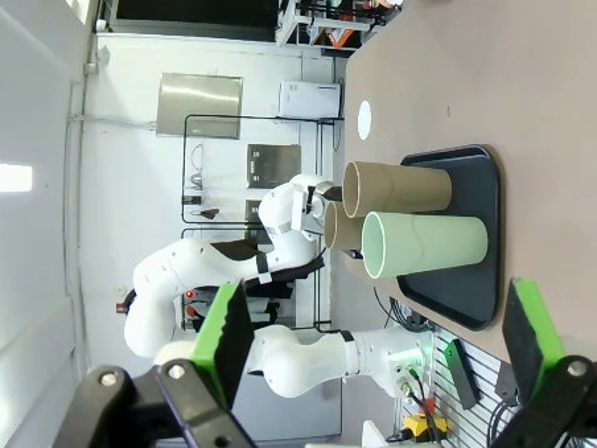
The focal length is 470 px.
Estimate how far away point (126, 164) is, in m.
4.224
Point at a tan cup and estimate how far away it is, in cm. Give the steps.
Location: (373, 186)
Endpoints: (344, 190), (451, 190)
Size in the image = 451 - 344 = 107 px
Real size: about 16.9 cm
Distance from the camera = focal length * real size / size in the image = 470 * 16.9 / 107 = 74.2 cm
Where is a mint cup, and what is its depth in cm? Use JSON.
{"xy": [403, 243], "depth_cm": 58.2}
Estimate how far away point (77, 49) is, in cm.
391.7
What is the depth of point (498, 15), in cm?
62.3
